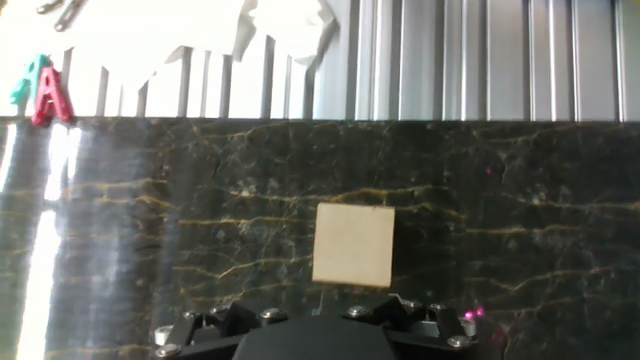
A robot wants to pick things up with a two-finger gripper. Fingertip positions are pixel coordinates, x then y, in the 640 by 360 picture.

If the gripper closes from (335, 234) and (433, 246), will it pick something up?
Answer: No

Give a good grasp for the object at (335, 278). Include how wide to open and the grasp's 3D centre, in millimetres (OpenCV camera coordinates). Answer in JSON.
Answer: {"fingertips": [[304, 240], [402, 248]], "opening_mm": 81, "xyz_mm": [25, 57, 376]}

